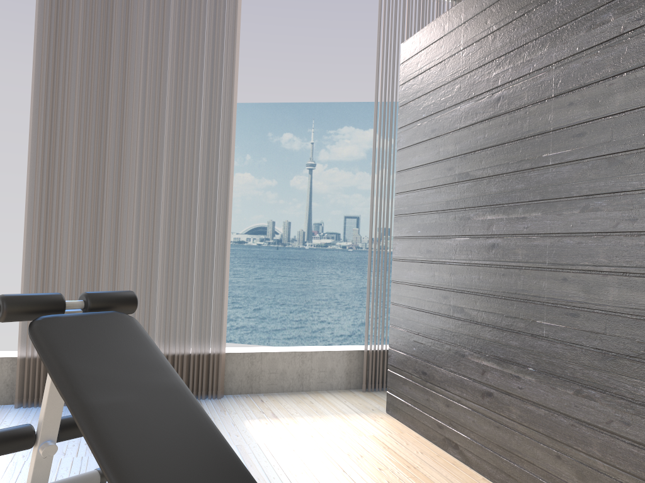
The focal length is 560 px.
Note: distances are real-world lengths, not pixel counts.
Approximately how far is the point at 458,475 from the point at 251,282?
31867 millimetres

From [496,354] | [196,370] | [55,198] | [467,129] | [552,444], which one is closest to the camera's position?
[552,444]

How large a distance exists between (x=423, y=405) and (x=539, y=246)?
1.14 m

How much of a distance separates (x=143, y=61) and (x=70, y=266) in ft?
4.06

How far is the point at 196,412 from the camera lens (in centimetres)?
158

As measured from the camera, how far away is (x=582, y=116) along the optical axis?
1.91 meters

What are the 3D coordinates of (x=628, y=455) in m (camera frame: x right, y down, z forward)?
(0.92, 0.64, 1.68)

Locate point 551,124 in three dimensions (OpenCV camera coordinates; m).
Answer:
(0.84, -0.43, 2.05)

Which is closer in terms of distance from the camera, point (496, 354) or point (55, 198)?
point (496, 354)

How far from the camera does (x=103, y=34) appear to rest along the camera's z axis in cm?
317

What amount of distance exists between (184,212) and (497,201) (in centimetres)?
183

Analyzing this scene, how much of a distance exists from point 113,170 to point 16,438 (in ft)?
5.68

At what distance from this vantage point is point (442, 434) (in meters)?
2.65

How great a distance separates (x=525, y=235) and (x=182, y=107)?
211 centimetres

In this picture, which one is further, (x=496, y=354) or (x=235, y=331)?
(x=235, y=331)

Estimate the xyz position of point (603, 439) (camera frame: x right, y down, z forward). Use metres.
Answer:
(0.89, 0.63, 1.77)

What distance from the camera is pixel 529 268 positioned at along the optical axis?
84.1 inches

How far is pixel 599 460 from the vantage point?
5.84ft

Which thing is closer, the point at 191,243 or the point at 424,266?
the point at 424,266

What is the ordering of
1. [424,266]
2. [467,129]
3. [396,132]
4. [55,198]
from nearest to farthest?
[467,129] < [424,266] < [55,198] < [396,132]

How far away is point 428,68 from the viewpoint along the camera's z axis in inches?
116

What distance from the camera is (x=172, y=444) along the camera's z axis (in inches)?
56.6

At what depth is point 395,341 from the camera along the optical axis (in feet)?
10.3
